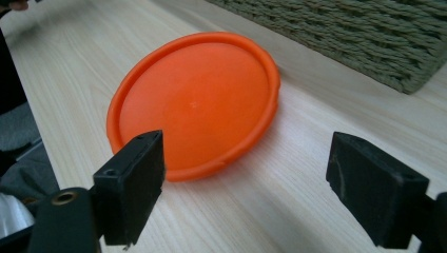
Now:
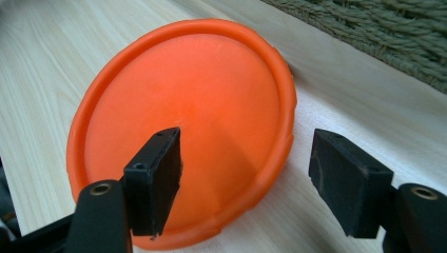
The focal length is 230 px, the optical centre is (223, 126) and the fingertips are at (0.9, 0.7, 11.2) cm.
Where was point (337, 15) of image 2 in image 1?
[309, 31]
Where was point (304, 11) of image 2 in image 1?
[287, 29]
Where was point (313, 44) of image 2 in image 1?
[293, 52]
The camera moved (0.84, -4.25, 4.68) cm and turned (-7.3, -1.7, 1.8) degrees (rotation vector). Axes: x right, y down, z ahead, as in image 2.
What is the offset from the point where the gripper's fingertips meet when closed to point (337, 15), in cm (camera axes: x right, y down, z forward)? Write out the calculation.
Match in image 1: (309, 31)
Lens distortion: small
Without the rotation = (309, 31) rotated by (7.3, 1.7, -1.8) degrees = (319, -10)
Shift in y = -10 − 15 = -25 px
Pixels from centre = -10 − 126 = -136 px
Depth = (focal length × move down − pixels from centre × move ahead) ÷ shift = (230 × (-4.25) − (-136) × 4.68) ÷ (-25) = (-977.5 − (-636.48)) ÷ (-25) = -341.02 ÷ (-25) = 13.6 cm
Right of the camera = (x − centre x) × depth ÷ focal length = (337 − 223) × 13.6 ÷ 230 = 6.7 cm
Down from the camera = (y − centre y) × depth ÷ focal length = (15 − 126) × 13.6 ÷ 230 = -6.6 cm
From the fingertips = (right, down, depth) − fingertips = (6.7, -6.6, 13.6) − (0.9, 0.7, 11.2) = (5.8, -7.3, 2.4) cm
If I closed now, would that point be between the fingertips? no
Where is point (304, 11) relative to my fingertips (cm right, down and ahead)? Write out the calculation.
Match in image 1: (287, 29)
Lens distortion: small
Without the rotation = (287, 29) rotated by (7.3, 1.7, -1.8) degrees = (295, -11)
Shift in y = -11 − 11 = -22 px
Pixels from centre = -11 − 126 = -137 px
Depth = (focal length × move down − pixels from centre × move ahead) ÷ shift = (230 × (-4.25) − (-137) × 4.68) ÷ (-22) = (-977.5 − (-641.16)) ÷ (-22) = -336.34 ÷ (-22) = 15.3 cm
Right of the camera = (x − centre x) × depth ÷ focal length = (304 − 223) × 15.3 ÷ 230 = 5.4 cm
Down from the camera = (y − centre y) × depth ÷ focal length = (11 − 126) × 15.3 ÷ 230 = -7.7 cm
From the fingertips = (right, down, depth) − fingertips = (5.4, -7.7, 15.3) − (0.9, 0.7, 11.2) = (4.5, -8.4, 4.1) cm
If I closed now, would that point be between the fingertips? no
